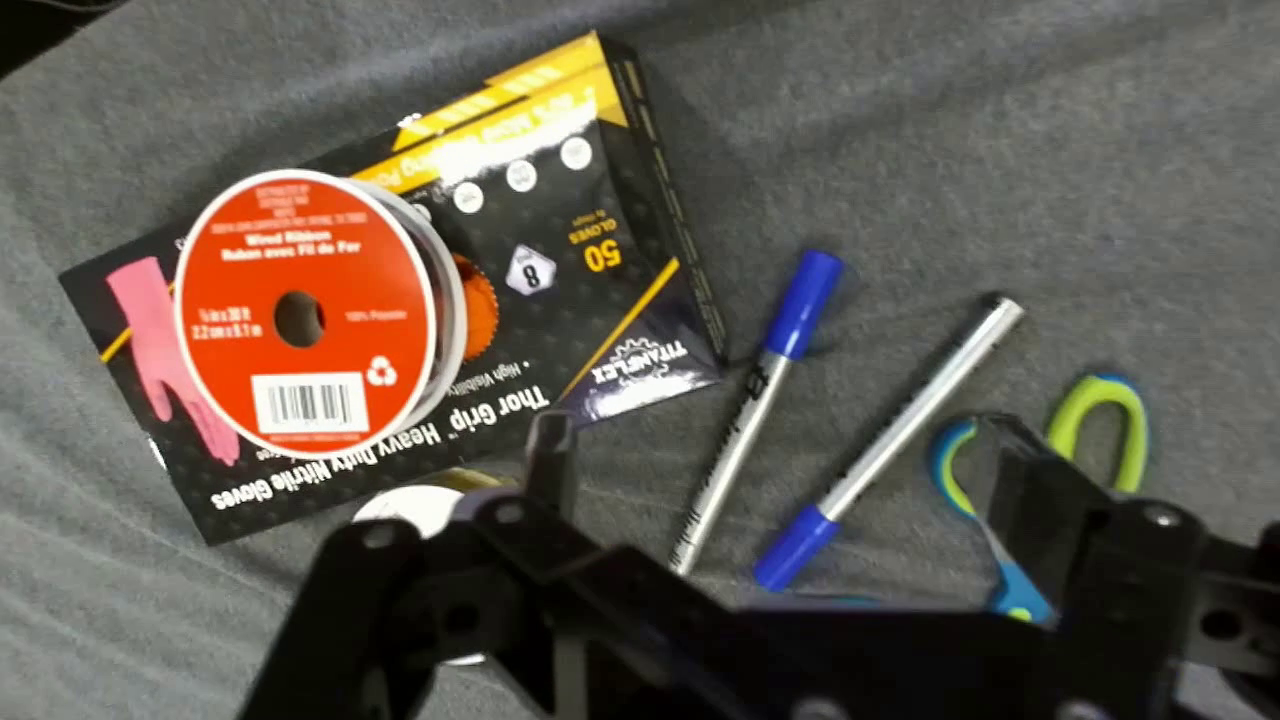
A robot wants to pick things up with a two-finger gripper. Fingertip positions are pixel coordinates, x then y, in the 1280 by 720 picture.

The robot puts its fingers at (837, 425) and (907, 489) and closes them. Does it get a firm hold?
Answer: Yes

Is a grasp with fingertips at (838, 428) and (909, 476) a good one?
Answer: Yes

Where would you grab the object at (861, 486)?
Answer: [[849, 426], [907, 469]]

